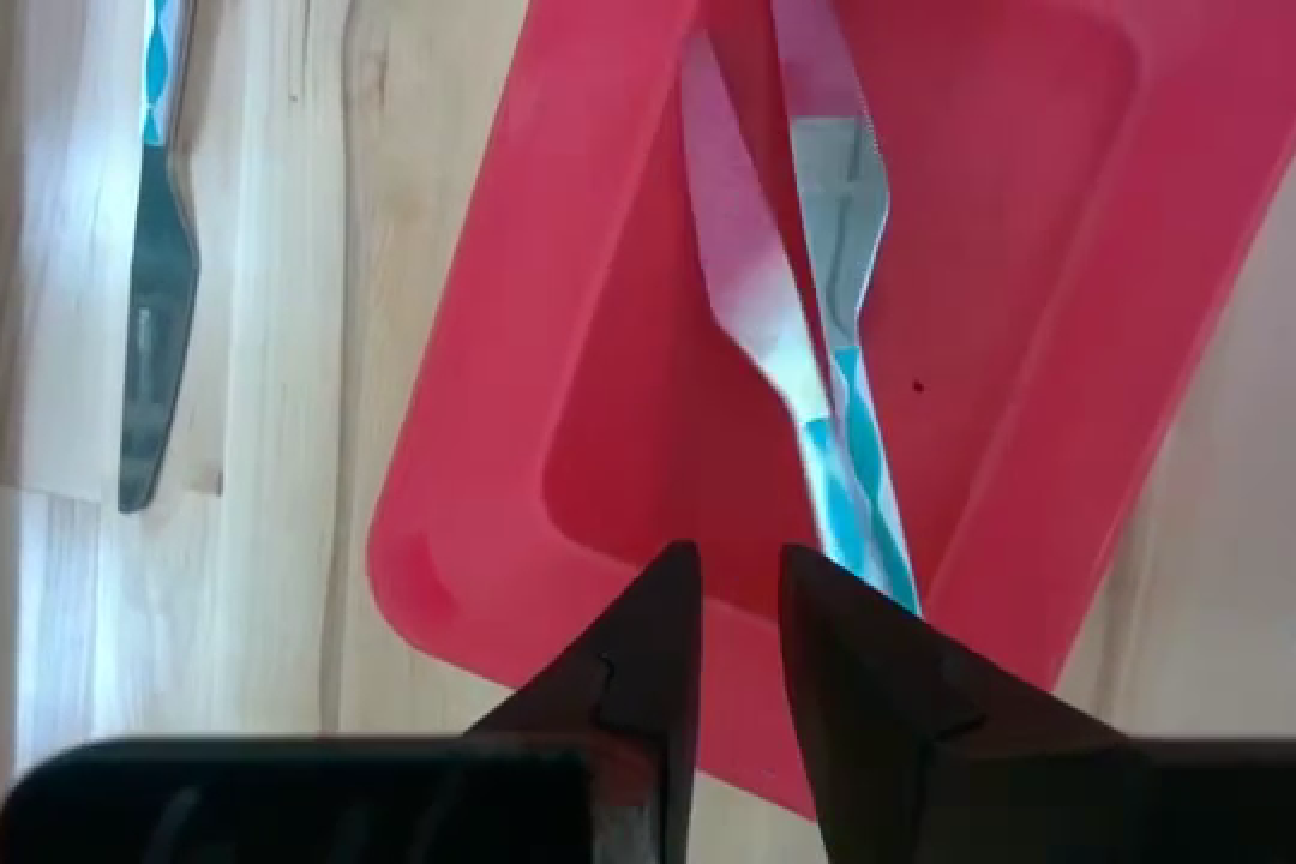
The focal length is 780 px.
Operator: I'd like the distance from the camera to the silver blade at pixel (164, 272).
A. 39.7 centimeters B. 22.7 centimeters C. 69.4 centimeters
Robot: B. 22.7 centimeters
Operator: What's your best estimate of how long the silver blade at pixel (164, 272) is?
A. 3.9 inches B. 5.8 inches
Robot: A. 3.9 inches
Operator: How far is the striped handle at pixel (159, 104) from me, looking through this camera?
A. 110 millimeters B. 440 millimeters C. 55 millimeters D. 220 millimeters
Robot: D. 220 millimeters
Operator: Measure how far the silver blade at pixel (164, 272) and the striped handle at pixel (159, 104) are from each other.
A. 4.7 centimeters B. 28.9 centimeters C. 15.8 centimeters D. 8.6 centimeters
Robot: A. 4.7 centimeters
